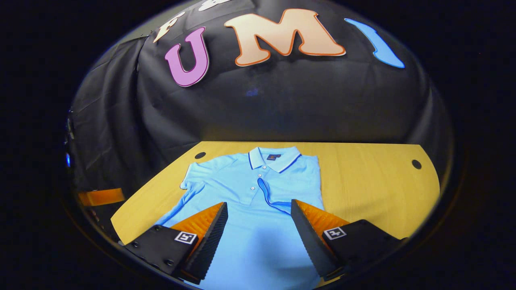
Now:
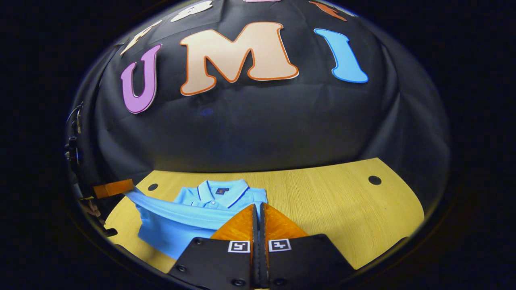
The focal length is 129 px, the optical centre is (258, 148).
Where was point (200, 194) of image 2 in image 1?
[250, 159]
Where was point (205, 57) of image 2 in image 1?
[255, 35]
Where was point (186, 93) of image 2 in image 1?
[241, 64]
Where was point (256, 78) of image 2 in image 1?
[308, 53]
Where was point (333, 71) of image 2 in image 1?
[375, 53]
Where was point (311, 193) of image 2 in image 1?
[361, 166]
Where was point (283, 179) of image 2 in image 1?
[335, 151]
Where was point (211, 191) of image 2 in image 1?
[262, 156]
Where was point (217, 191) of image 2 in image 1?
[269, 157]
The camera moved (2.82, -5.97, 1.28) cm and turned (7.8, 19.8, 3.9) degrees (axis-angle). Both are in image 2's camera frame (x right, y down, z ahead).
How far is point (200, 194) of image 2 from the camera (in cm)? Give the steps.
Same point in image 1: (250, 159)
Lens distortion: too large to triangulate
Estimated depth ≈ 34.7 cm
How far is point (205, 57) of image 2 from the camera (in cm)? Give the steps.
Same point in image 1: (255, 35)
Lens distortion: too large to triangulate
Estimated depth ≈ 26.6 cm
